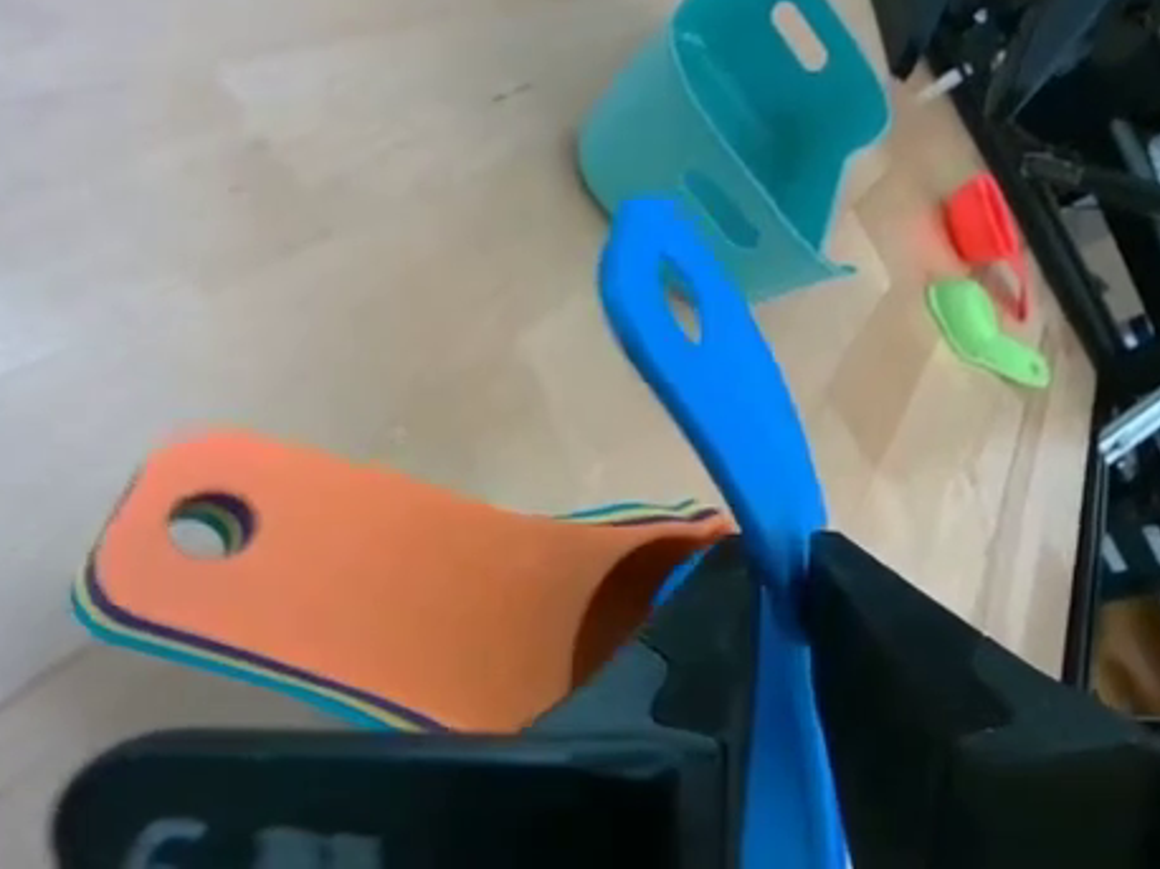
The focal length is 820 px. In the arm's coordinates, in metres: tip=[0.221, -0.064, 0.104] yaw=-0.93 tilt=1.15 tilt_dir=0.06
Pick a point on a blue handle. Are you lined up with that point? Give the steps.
Blue handle: at (707, 388)
Going straight down, the gripper lands at: (549, 625)
Offset right in the picture ~ -0.024 m (as if seen from straight overhead; perspective puts the point's pixel right of the landing spot)
Offset up in the picture ~ 0.013 m
Picture right, in the arm's axes = (cos(yaw), sin(yaw)) = (cos(-0.93), sin(-0.93)) = (0.598, -0.802)
Picture up, in the arm's axes = (-sin(yaw), cos(yaw)) = (0.802, 0.598)
Move = offset right * picture right + offset up * picture up = -0.024 * (0.598, -0.802) + 0.013 * (0.802, 0.598) = (-0.004, 0.027) m
Target = tip + move = (0.221, -0.064) + (-0.004, 0.027) = (0.217, -0.037) m
Length of the move = sqrt((-0.004)**2 + 0.027**2) = 0.027 m
Lined up (within 0.02 m)? 0.027 >= 0.02, so no
